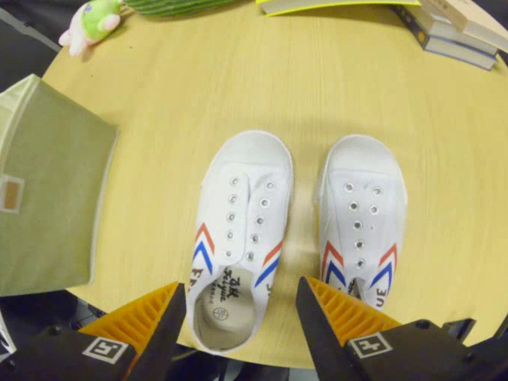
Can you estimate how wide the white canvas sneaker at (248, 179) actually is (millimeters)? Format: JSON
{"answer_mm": 76}
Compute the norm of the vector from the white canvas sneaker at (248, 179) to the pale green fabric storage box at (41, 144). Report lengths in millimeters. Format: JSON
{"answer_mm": 233}
